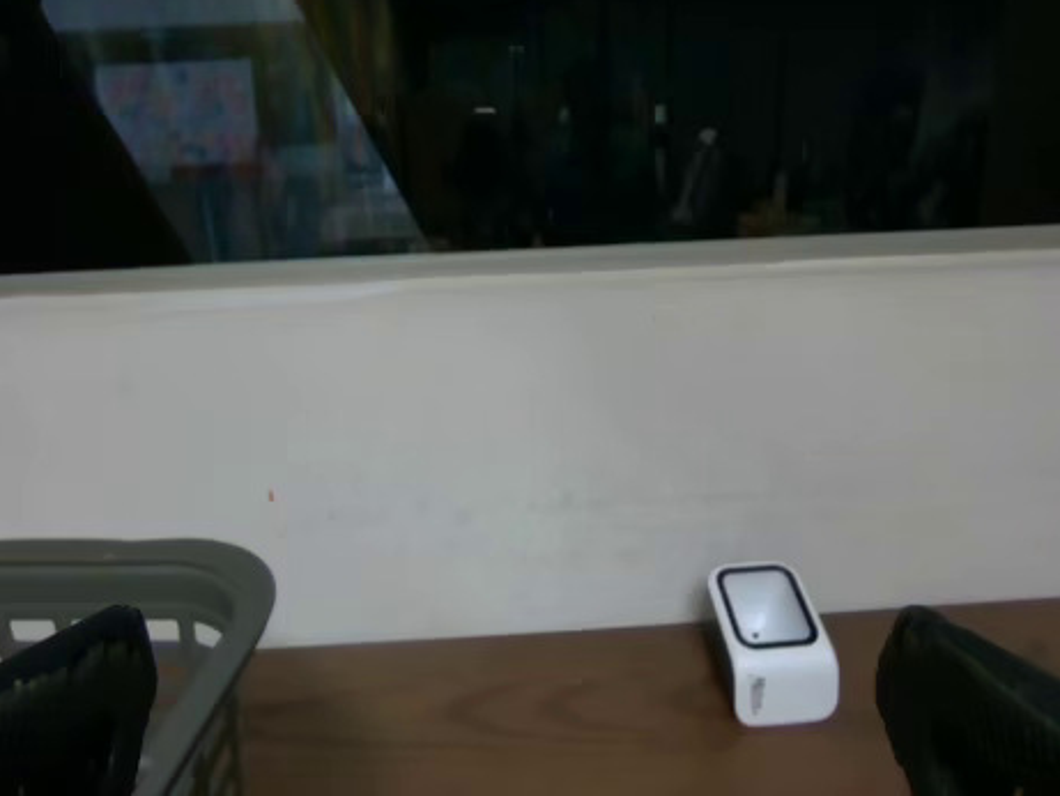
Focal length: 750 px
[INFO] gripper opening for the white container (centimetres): 9.0
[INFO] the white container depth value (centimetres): 63.3
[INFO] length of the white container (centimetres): 13.6
